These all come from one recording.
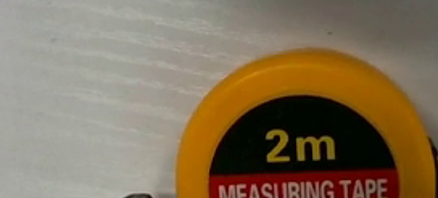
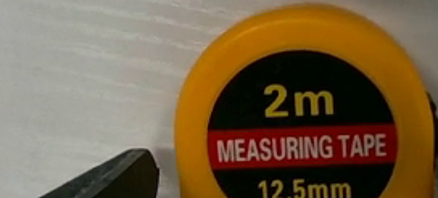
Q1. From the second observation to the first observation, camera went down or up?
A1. up

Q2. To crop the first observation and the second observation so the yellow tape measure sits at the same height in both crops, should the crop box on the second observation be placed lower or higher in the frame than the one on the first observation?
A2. higher

